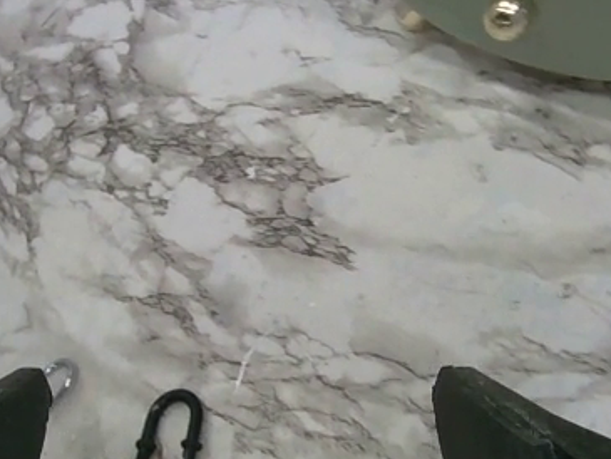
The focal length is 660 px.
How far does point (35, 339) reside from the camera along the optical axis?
0.369 meters

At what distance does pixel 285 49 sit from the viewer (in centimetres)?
43.6

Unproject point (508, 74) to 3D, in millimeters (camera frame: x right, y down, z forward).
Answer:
(112, -85, 381)

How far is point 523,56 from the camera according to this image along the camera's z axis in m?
0.352

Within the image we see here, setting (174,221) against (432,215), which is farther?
(174,221)

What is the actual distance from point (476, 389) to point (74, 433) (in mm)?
272

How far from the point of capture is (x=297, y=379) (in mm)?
319

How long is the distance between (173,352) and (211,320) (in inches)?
1.04

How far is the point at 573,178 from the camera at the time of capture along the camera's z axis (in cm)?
33.9

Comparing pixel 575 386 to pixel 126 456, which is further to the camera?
pixel 126 456

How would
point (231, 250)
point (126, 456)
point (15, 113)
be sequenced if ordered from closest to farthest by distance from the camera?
point (126, 456) → point (231, 250) → point (15, 113)

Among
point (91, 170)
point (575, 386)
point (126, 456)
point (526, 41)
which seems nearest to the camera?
point (575, 386)

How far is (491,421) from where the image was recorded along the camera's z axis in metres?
0.112

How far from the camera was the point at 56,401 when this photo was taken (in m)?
0.345

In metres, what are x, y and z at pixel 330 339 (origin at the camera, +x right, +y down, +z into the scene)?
(0.012, 0.055, 0.325)

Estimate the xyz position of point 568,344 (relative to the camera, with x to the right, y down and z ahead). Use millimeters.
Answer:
(118, 52, 297)

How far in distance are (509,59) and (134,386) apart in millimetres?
261

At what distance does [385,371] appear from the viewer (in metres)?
0.311

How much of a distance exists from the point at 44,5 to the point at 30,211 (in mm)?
200

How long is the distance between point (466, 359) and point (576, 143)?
0.424 feet

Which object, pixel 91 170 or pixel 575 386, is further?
pixel 91 170

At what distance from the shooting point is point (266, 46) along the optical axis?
442mm

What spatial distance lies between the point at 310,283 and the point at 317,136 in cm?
9.5
